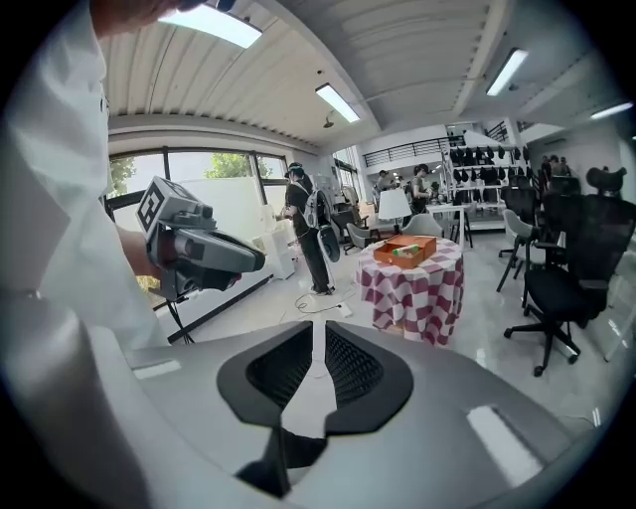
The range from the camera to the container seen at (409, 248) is 659 millimetres.
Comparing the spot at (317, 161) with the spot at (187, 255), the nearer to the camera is the spot at (187, 255).
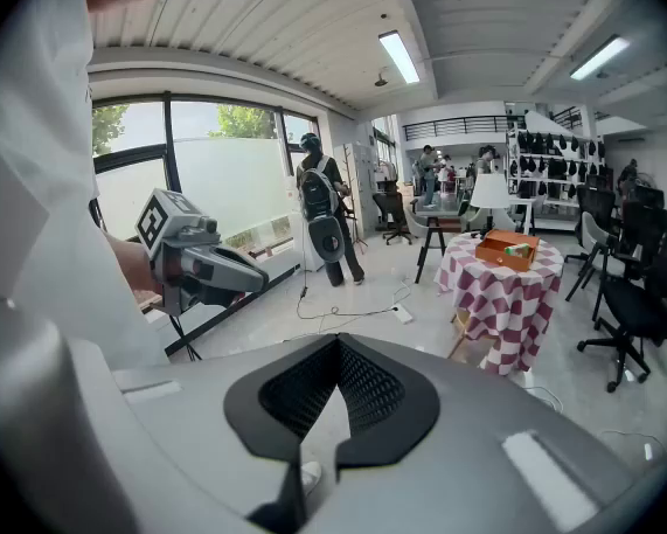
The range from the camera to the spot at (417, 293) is 1619 millimetres.
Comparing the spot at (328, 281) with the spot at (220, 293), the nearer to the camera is the spot at (220, 293).
